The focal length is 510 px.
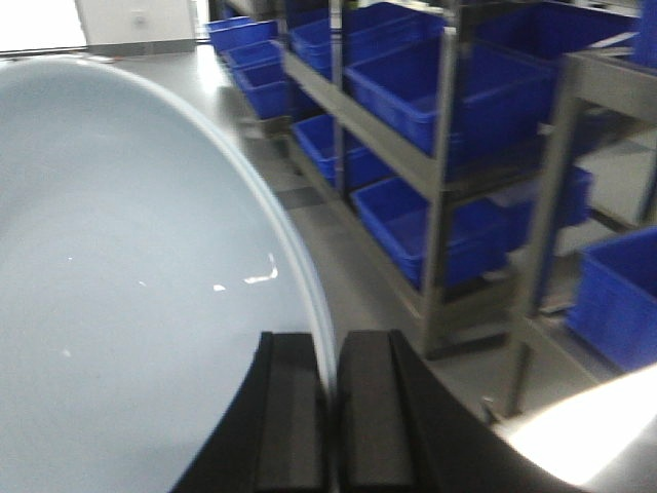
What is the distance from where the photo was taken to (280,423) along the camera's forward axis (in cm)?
8.3

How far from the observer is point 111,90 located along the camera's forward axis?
143 millimetres

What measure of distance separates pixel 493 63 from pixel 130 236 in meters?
1.450

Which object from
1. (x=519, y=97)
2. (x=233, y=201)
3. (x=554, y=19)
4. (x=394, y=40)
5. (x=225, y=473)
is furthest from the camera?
(x=394, y=40)

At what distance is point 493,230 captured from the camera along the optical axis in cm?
145.6

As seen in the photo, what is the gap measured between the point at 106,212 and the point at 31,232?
0.96 inches

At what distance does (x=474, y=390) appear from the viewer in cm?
139.7

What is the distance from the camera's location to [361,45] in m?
1.928

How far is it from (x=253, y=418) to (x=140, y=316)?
8.4 cm

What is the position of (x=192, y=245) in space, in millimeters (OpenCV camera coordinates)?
(-40, 5, 149)

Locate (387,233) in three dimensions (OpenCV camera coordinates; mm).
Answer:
(178, 12, 1508)

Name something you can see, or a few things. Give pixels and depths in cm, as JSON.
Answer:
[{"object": "shelf", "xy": [441, 154], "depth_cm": 117.2}]

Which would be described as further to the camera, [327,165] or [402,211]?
[327,165]

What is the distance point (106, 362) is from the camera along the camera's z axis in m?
0.154

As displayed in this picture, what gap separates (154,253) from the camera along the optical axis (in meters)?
0.153

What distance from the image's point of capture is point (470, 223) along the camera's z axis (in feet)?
5.520

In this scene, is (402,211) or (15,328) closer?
(15,328)

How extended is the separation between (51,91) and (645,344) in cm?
100.1
